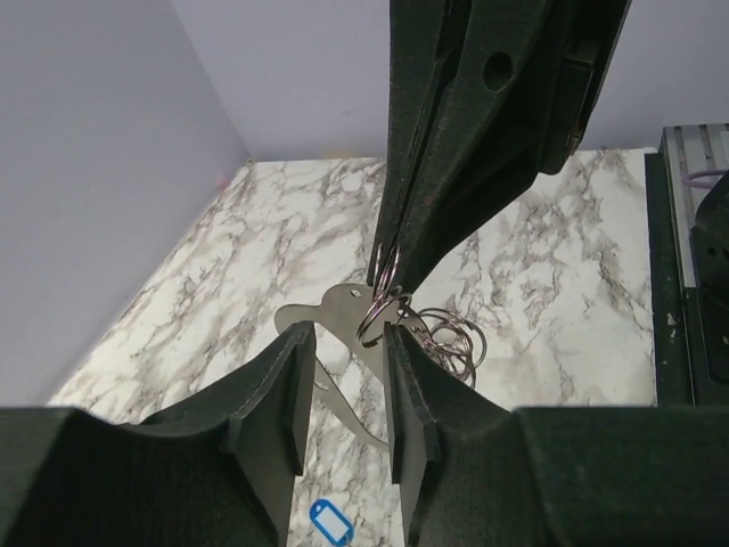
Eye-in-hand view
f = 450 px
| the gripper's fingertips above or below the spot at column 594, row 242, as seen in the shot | below |
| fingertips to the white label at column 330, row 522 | 318 mm |
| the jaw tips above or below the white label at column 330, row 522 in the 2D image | above |
